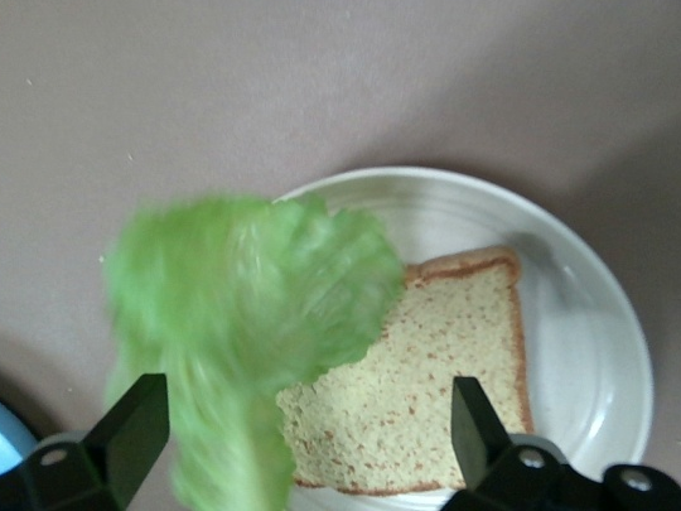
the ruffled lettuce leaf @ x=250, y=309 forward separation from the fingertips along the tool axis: 0.5 centimetres
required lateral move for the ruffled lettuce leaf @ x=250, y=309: left
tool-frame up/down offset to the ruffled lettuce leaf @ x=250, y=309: 2.6 centimetres up
